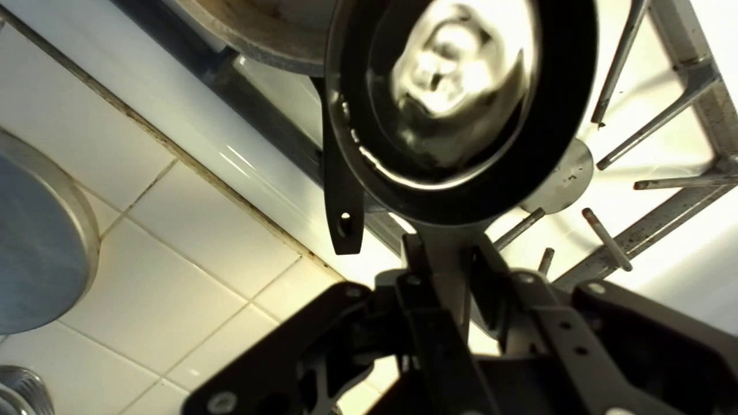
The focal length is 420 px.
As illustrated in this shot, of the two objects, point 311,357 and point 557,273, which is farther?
point 557,273

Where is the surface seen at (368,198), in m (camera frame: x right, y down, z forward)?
(-0.002, -0.007, 0.239)

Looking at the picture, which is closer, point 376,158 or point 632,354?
point 632,354

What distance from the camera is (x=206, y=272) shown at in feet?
1.057

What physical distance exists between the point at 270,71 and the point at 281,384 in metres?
0.236

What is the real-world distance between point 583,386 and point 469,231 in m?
0.081

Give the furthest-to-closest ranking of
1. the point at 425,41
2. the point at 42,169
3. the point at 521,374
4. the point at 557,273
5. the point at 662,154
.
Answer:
the point at 557,273
the point at 662,154
the point at 42,169
the point at 425,41
the point at 521,374

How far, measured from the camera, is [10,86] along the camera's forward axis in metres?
0.246

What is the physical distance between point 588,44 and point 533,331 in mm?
92

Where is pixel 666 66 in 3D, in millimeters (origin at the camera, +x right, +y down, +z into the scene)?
(216, -106, 311)

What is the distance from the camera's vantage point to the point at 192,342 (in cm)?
35.2

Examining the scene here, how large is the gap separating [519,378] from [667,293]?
40.1 cm

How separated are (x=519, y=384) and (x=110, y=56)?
275mm

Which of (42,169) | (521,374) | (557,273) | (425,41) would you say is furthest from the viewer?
(557,273)

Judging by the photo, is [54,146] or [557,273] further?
[557,273]

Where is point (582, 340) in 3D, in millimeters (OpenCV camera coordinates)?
(46, 28, 93)

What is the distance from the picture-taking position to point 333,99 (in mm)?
135

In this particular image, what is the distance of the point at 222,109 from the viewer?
0.273m

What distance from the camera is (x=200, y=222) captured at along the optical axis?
0.994 ft

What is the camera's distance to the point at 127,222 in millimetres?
295

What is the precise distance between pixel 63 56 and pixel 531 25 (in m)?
0.257

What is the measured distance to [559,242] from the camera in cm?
36.9

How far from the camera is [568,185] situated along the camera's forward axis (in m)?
0.326
